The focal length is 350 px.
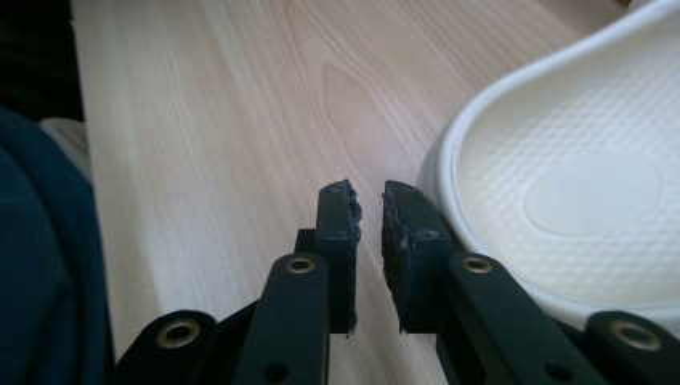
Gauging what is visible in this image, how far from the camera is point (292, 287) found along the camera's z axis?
6.5cm

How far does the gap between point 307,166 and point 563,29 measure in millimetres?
144

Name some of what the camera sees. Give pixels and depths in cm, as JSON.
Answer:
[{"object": "footbed texture", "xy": [578, 193], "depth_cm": 12.6}]

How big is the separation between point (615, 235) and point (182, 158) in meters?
0.179

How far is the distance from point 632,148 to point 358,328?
123 millimetres

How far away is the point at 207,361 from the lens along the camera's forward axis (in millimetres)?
53

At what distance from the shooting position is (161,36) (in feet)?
0.678

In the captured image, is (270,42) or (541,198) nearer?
(541,198)

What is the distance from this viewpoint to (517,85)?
5.01 inches

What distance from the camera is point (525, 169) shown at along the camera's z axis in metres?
0.133

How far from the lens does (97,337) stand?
0.139 metres

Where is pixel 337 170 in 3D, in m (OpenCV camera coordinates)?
(-0.001, -0.009, 0.153)

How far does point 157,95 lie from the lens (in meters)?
0.187

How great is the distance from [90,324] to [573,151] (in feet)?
0.671

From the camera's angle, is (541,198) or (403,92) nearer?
(541,198)

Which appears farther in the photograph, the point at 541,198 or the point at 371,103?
the point at 371,103

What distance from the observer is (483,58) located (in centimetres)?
16.9

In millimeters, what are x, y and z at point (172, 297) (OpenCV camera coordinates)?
(-67, 42, 139)
